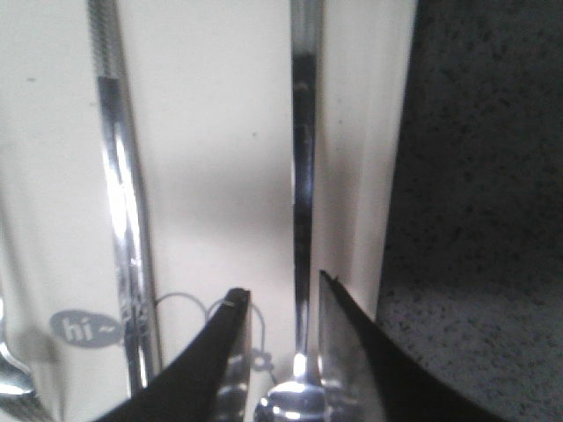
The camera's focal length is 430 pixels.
how far ahead along the gripper direction is the silver fork near (20, 402) -> 3.8 cm
Identify whether the silver fork near (20, 402) is left or right of the gripper in the image. -> left
how far is the silver fork near (20, 402) off the gripper line vertically in the hand cam -> down by 6.8 cm
